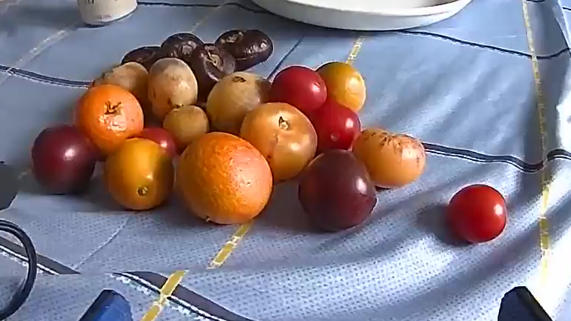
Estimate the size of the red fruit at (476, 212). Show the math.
Actual size ≈ 2.9 cm
Opposite edges: (476, 184), (476, 242)
Size in the image = 242 − 184 = 58 px
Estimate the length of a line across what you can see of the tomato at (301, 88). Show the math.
Actual size ≈ 3.4 cm
Opposite edges: (274, 78), (326, 98)
Size in the image = √((326 − 274)² + (98 − 78)²) = 56 px
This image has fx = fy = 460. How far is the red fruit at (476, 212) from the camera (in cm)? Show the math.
Distance = focal length × actual size ÷ size in the image = 460 × 2.9 ÷ 58 = 23.0 cm
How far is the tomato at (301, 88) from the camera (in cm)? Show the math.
Distance = focal length × actual size ÷ size in the image = 460 × 3.4 ÷ 56 = 27.9 cm
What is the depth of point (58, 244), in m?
0.204
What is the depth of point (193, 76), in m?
0.289
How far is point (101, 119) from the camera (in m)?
0.249
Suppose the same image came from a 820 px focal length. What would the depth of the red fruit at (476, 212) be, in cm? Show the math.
Distance = focal length × actual size ÷ size in the image = 820 × 2.9 ÷ 58 = 41.0 cm
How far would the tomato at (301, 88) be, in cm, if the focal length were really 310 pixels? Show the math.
Distance = focal length × actual size ÷ size in the image = 310 × 3.4 ÷ 56 = 18.8 cm
